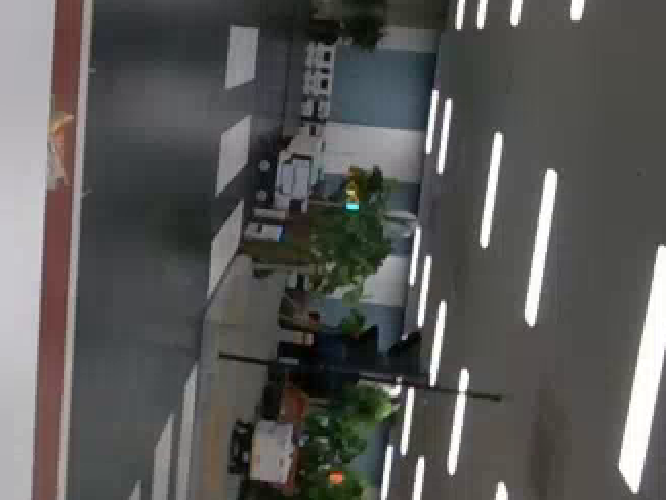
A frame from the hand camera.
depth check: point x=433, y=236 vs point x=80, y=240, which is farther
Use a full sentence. Out of point x=433, y=236 and point x=80, y=240, the one further from the camera is point x=433, y=236.
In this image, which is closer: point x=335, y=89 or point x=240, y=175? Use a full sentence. Out of point x=335, y=89 and point x=240, y=175, closest to the camera is point x=240, y=175.
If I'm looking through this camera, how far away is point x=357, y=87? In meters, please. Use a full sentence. Point x=357, y=87 is at a depth of 11.20 m.
